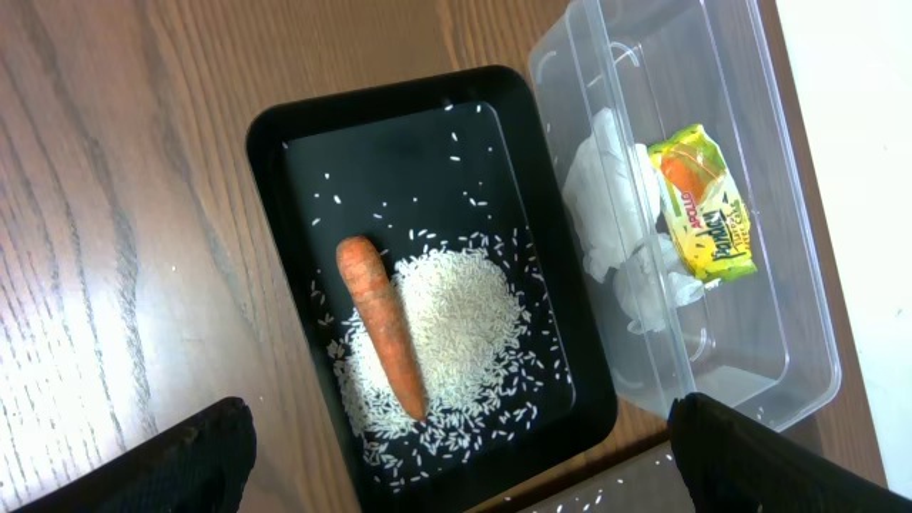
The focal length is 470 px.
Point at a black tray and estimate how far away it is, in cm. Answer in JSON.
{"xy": [368, 136], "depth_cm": 31.9}
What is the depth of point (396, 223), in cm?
32.3
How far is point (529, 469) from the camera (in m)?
0.320
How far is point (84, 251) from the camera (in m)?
0.267
